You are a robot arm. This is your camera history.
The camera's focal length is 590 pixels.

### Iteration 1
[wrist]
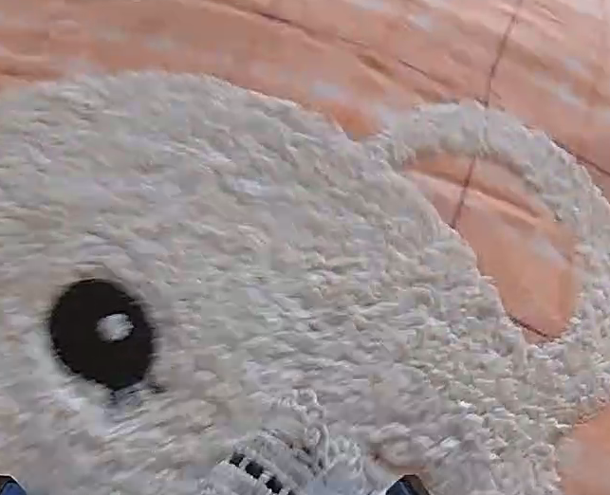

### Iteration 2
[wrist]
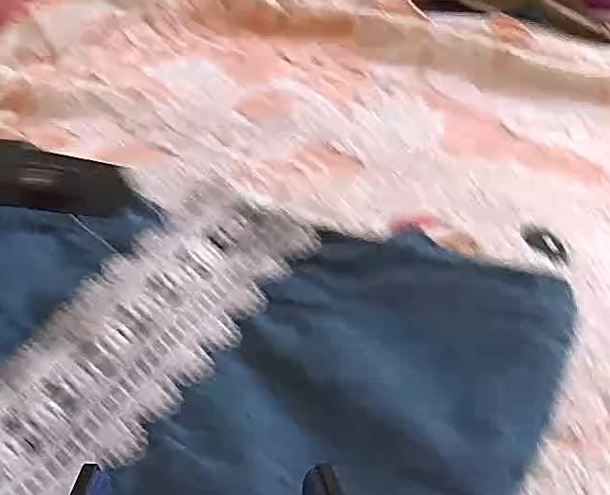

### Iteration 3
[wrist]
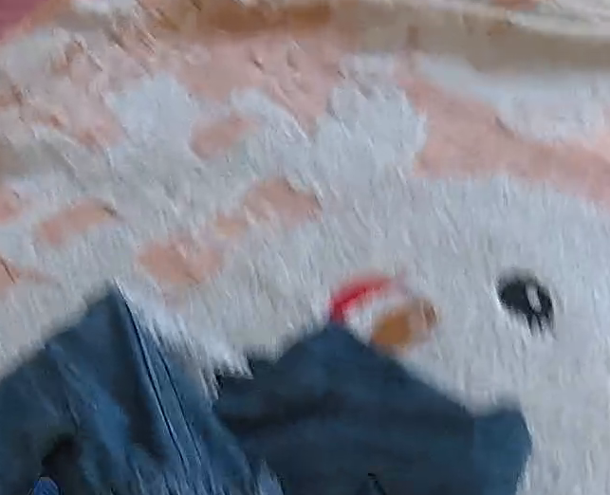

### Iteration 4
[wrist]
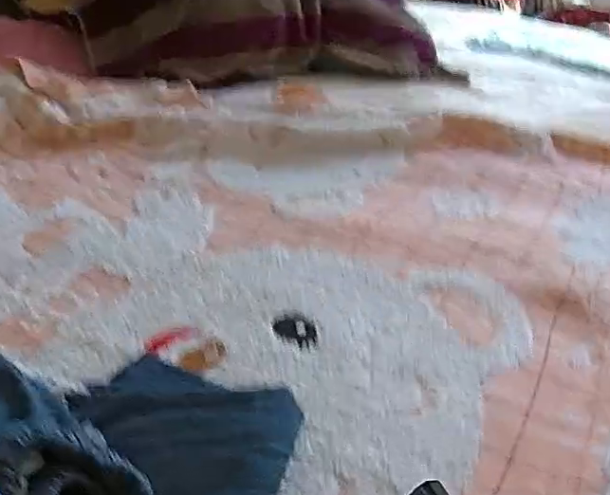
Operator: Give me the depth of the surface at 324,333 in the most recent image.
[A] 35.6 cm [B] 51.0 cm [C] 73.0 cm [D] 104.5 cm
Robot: A
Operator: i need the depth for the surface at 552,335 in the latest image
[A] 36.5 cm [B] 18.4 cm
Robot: A
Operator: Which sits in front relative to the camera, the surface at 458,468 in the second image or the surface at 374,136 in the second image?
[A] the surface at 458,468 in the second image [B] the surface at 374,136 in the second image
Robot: A
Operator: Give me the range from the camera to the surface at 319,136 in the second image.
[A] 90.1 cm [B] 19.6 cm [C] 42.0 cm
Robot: C
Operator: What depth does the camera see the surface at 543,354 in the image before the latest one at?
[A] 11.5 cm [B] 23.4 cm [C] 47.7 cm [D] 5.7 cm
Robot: B
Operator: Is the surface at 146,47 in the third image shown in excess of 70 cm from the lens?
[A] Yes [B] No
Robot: B
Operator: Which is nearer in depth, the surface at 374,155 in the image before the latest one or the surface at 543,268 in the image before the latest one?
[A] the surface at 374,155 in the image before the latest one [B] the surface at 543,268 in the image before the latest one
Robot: B
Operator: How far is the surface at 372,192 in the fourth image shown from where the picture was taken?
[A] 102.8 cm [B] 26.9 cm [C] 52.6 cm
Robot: C
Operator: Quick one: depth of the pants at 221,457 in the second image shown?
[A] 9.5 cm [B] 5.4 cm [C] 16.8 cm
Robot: C
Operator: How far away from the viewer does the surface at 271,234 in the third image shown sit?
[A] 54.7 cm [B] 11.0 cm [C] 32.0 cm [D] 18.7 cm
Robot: C
